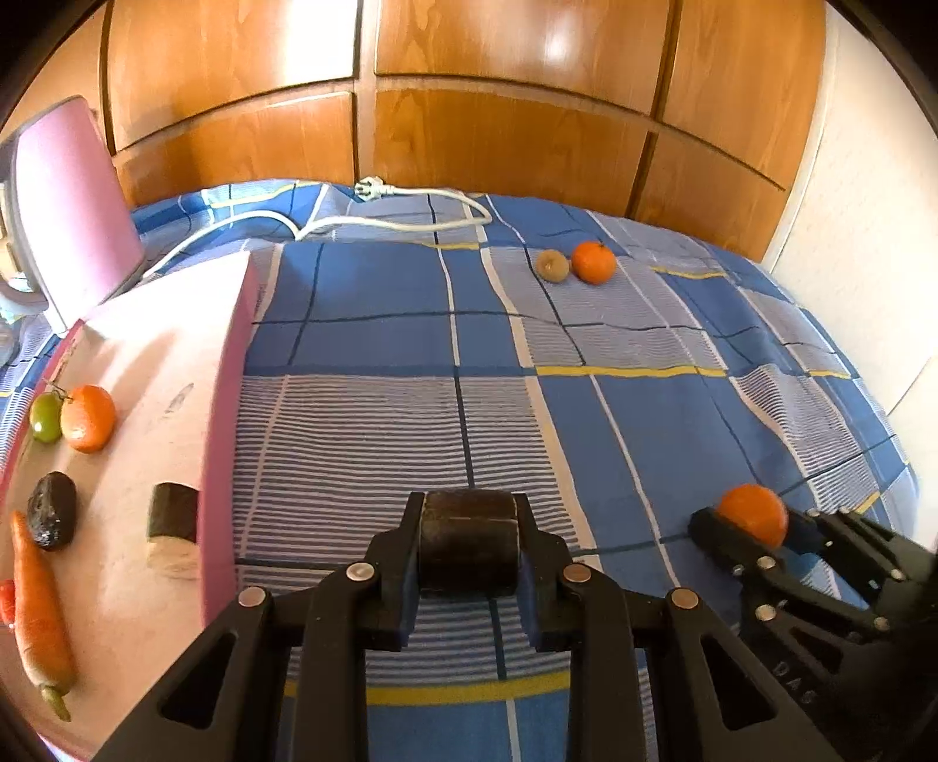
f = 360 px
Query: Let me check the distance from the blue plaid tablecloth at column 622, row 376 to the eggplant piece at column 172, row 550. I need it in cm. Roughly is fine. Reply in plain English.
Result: 24 centimeters
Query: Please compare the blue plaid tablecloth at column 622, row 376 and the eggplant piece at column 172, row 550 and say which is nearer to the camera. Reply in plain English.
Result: I'd say the eggplant piece.
